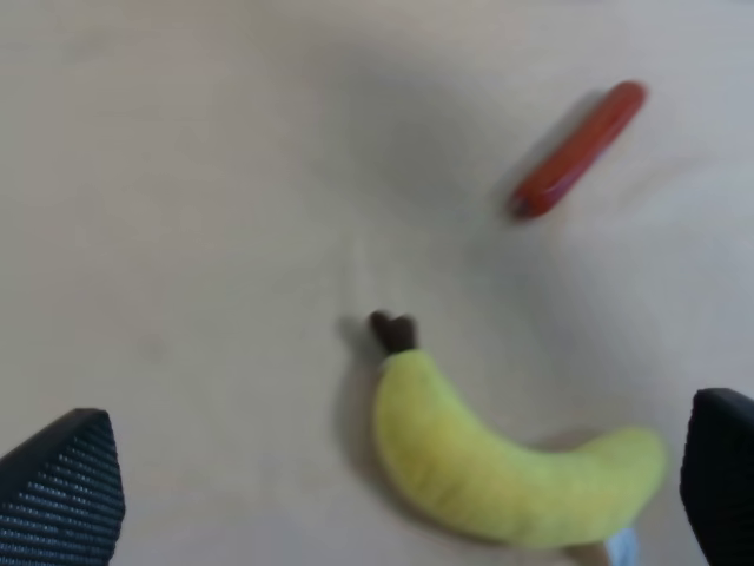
Question: Relative to the sausage, is steering to the left a move toward or away from it?
Answer: Away from

Question: Measuring the sausage's sideways offset from the gripper along the camera's right-to-left axis, is it negative or positive?
Answer: Negative

